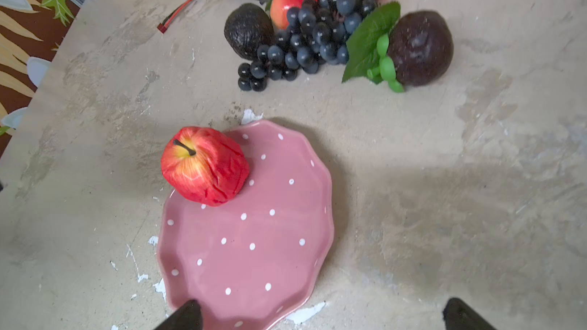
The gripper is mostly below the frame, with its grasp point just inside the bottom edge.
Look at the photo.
**Question:** How far ahead along the tool axis is the red apple located at x=204, y=163 from the TCP?
**Answer:** Estimated 12.8 cm.

**Question:** lateral offset of the pink polka-dot fruit bowl located at x=243, y=253 from the gripper fingers?
**Answer:** Something like 7.8 cm left.

**Question:** How far is the dark brown fruit located at x=421, y=45 from the end effector fingertips?
**Answer:** 20.3 cm from the fingertips.

**Question:** Before grasping the red apple located at x=204, y=163, what lateral and vertical alignment move is needed?
**Answer:** The move is 10.0 cm left and 0.4 cm up.

